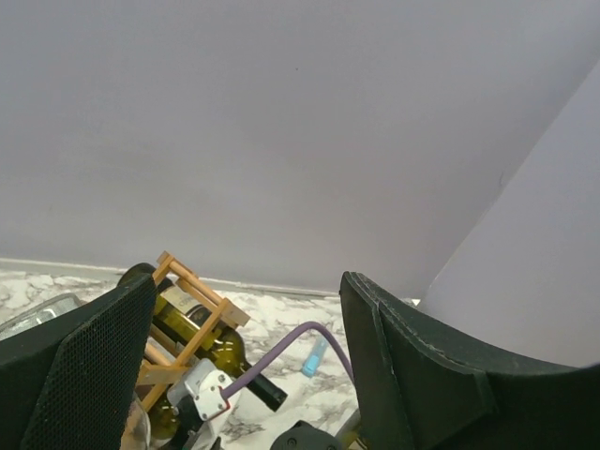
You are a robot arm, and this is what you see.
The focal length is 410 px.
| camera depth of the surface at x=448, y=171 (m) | 0.952 |
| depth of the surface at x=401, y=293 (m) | 1.179 |
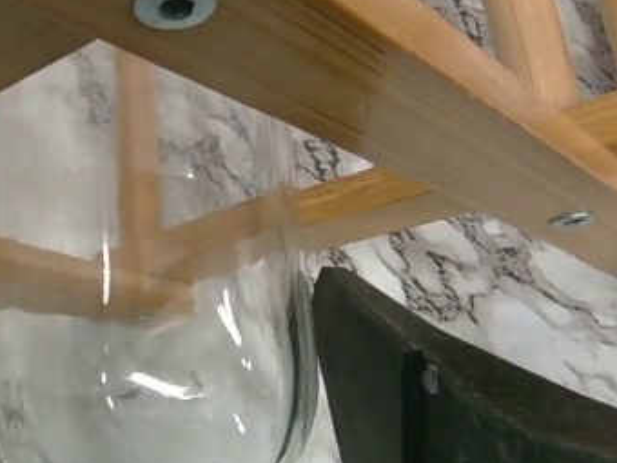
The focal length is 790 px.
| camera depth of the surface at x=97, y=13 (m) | 0.071 |
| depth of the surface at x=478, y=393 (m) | 0.092 |
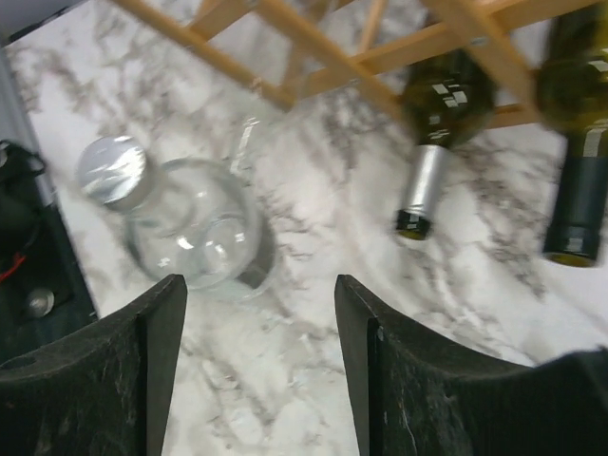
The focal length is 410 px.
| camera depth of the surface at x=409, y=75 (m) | 0.336 |
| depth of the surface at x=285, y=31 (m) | 0.305 |
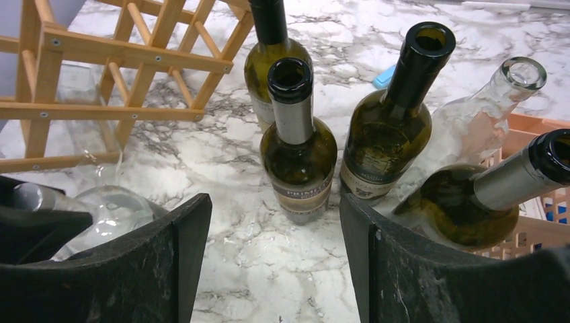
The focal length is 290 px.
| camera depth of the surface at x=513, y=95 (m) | 0.210 |
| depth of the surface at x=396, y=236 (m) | 0.089 |
